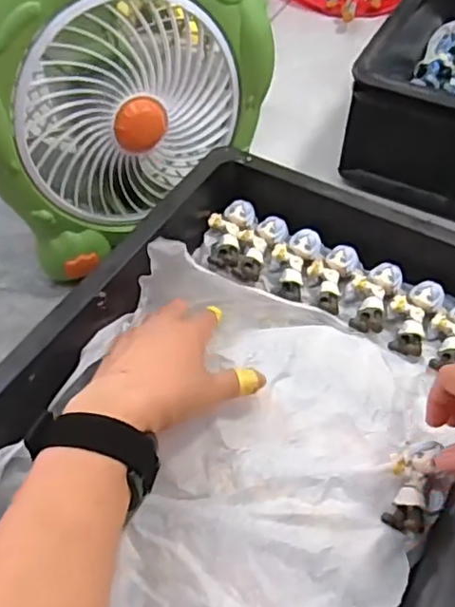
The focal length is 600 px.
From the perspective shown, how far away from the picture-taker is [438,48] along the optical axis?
76.9cm

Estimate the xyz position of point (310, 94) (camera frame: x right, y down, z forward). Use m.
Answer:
(0.104, -0.254, 0.777)

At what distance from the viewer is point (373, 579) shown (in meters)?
0.35

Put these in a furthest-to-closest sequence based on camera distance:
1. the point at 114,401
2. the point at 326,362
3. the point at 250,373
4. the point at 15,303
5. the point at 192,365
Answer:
1. the point at 15,303
2. the point at 326,362
3. the point at 250,373
4. the point at 192,365
5. the point at 114,401

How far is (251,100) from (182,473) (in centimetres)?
31.6

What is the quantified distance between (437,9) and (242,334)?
0.58 meters

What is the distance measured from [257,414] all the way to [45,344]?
154 millimetres

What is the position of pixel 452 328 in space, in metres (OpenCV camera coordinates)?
(0.179, 0.021, 0.471)

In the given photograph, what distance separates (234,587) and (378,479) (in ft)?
0.40

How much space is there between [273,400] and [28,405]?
0.17 m

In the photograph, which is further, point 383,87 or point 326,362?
point 383,87

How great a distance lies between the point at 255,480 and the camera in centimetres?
38.6

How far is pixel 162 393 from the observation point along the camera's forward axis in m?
0.34

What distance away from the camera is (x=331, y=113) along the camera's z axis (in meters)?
0.72

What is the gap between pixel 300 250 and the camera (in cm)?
51.1

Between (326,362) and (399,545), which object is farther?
(326,362)

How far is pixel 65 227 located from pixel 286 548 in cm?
30.9

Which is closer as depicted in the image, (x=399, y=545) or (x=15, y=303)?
(x=399, y=545)

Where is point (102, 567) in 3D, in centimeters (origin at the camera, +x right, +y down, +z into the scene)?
(-5.9, 12.4, 27.2)

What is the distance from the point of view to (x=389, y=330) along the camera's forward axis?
0.49 metres

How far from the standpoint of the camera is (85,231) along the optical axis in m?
0.52

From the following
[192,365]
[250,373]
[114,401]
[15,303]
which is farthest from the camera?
[15,303]

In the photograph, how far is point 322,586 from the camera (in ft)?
1.13
